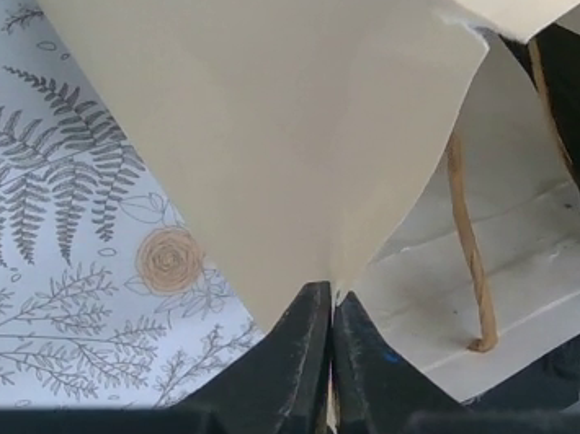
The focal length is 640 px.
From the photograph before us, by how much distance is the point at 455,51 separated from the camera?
99 millimetres

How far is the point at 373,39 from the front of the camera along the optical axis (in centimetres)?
11.1

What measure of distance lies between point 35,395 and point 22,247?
0.081 metres

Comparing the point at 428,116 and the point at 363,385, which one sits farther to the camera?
the point at 428,116

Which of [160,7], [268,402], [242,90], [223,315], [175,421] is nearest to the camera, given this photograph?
[175,421]

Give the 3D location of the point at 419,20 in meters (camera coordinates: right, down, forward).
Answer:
(0.021, -0.032, 0.102)

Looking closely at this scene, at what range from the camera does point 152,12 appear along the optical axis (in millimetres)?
171

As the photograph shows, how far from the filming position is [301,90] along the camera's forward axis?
0.130 meters

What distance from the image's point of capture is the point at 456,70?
0.099m

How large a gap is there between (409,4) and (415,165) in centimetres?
2.7

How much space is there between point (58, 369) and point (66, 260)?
60mm

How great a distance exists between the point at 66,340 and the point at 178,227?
0.085 m

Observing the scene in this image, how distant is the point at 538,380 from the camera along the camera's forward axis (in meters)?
0.557

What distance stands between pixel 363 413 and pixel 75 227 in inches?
11.59

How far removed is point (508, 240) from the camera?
0.725 ft

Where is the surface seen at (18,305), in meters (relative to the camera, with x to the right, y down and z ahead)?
(-0.138, 0.045, 0.335)

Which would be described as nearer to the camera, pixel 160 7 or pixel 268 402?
pixel 268 402

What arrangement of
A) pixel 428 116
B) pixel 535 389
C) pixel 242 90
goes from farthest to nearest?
1. pixel 535 389
2. pixel 242 90
3. pixel 428 116

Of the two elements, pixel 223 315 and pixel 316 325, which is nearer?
pixel 316 325

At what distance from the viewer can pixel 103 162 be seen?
344 millimetres

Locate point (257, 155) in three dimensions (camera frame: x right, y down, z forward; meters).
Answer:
(-0.007, -0.014, 0.150)

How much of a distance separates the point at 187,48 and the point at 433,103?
78 mm

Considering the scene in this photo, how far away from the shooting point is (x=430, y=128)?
0.106m
